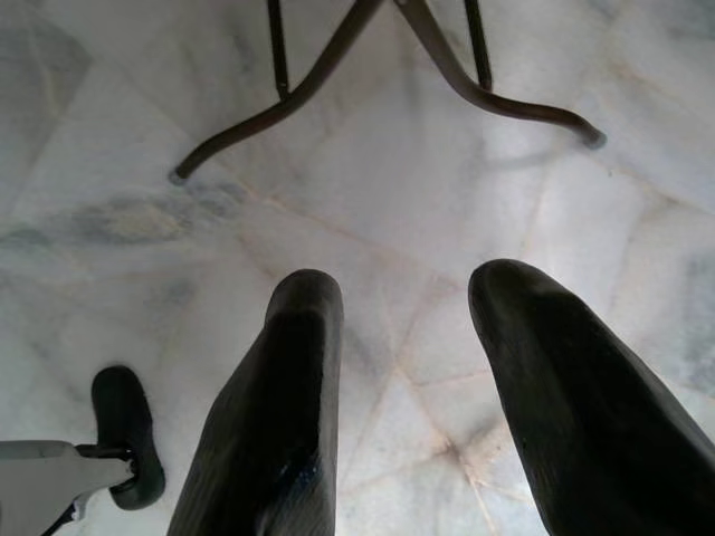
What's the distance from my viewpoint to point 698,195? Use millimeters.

About 664 mm.

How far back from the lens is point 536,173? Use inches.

About 26 in.

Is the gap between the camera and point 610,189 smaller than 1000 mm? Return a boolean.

True

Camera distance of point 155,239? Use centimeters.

About 67 cm.

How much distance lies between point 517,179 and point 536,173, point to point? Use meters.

About 0.03 m.

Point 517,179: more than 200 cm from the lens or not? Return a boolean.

False

